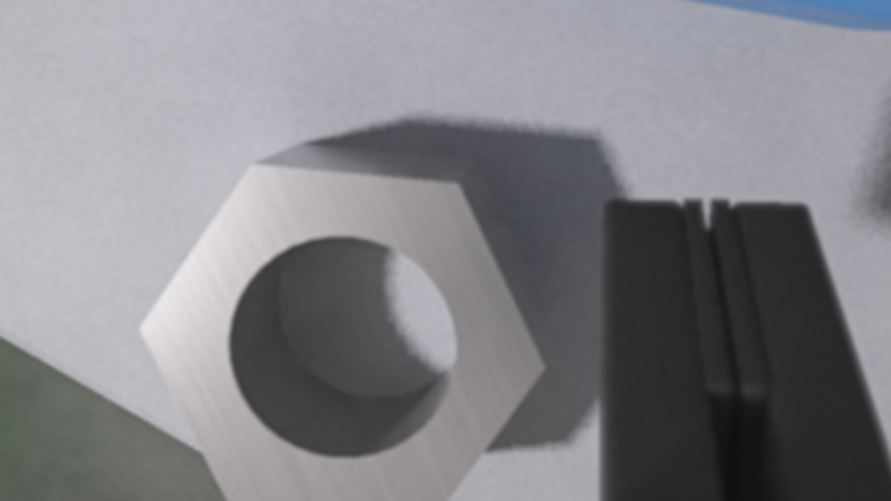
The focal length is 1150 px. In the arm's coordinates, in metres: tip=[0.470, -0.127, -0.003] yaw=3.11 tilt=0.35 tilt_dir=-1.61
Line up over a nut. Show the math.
Nut: at (296, 413)
Where the gripper would land: (668, 201)
Gap right in the image ≈ -0.043 m
Gap up in the image ≈ -0.024 m
Image right, in the arm's axes = (cos(yaw), sin(yaw)) = (cos(3.11), sin(3.11)) = (-1.000, 0.032)
Image up, in the arm's axes = (-sin(yaw), cos(yaw)) = (-0.032, -1.000)
Move = gap right * image right + gap up * image up = -0.043 * (-1.000, 0.032) + (-0.024) * (-0.032, -1.000) = (0.044, 0.023) m
New position = tip + move = (0.470, -0.127) + (0.044, 0.023) = (0.514, -0.104) m
Distance to move = sqrt(0.044^2 + 0.023^2) = 0.050 m
Lined up already (within 0.02 m)? 0.050 >= 0.02, so no
